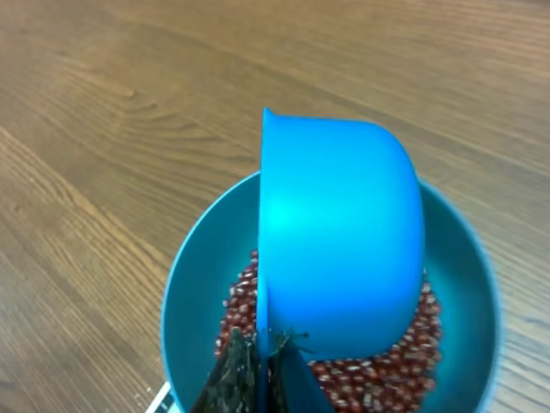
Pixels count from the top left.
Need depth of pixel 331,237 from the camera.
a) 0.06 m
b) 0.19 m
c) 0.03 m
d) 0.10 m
d) 0.10 m
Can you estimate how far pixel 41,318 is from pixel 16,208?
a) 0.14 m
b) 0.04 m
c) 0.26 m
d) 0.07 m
a) 0.14 m
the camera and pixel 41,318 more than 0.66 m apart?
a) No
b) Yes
a) No
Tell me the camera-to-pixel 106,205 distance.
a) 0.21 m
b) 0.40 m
b) 0.40 m
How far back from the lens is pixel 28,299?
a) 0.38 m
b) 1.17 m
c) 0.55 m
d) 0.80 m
a) 0.38 m
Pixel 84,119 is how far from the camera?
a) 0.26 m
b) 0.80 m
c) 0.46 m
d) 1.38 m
c) 0.46 m
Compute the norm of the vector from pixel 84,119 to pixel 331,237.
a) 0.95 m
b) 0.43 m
b) 0.43 m
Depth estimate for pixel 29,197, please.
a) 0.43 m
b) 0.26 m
a) 0.43 m
